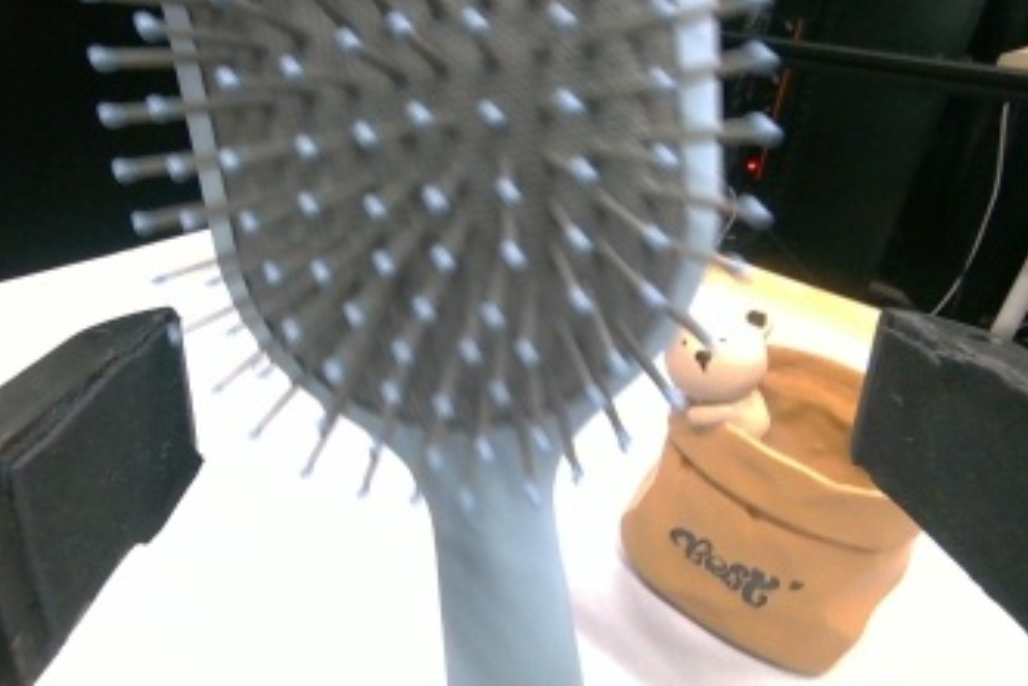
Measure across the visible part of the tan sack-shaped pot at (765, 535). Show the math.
Physical size ≈ 9.5 cm
Edge pixels: (719, 635), (848, 369)
Apparent size = √((848 − 719)² + (635 − 369)²) = 296 px
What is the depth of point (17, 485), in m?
0.06
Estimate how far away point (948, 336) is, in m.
0.08
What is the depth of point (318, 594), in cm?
22.8
